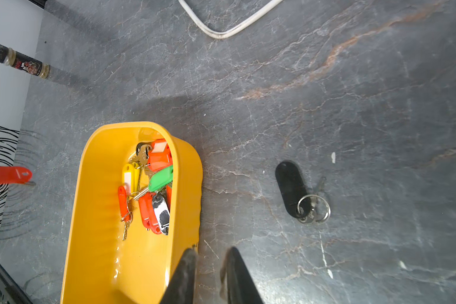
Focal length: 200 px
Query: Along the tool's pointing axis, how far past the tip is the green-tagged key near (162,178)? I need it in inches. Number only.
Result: 5
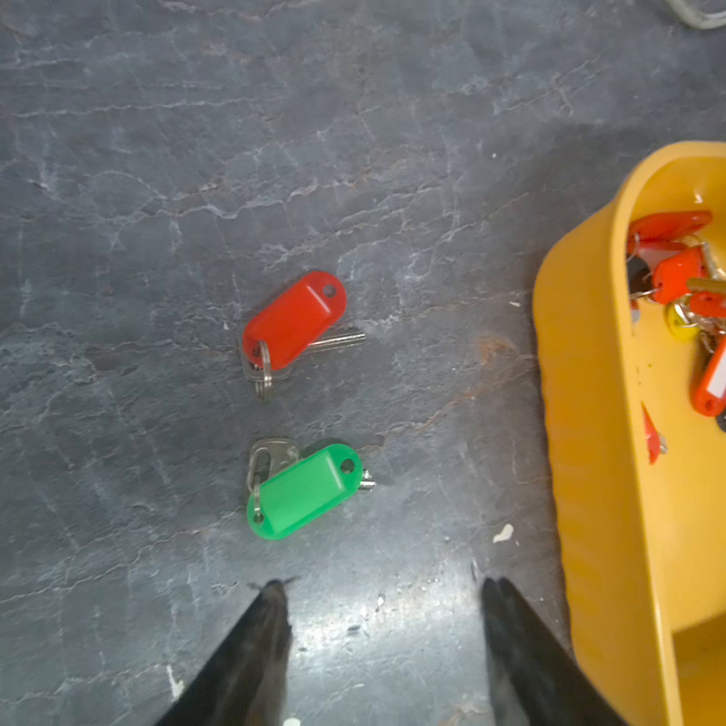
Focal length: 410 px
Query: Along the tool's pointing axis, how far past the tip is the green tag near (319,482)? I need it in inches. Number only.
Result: 3
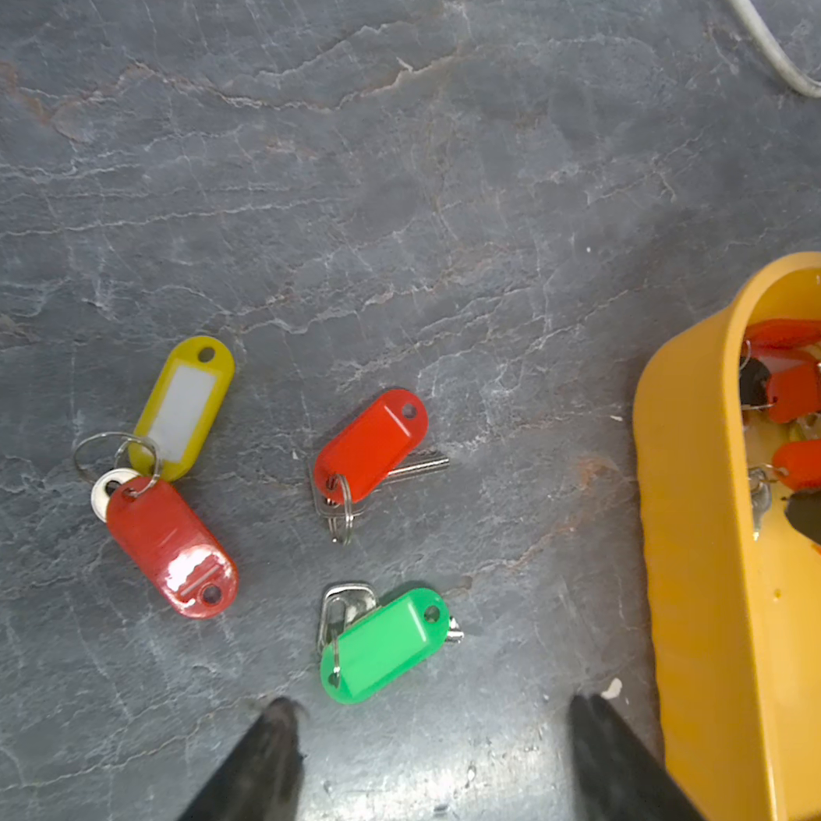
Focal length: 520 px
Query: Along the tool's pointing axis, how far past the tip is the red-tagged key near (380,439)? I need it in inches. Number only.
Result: 4
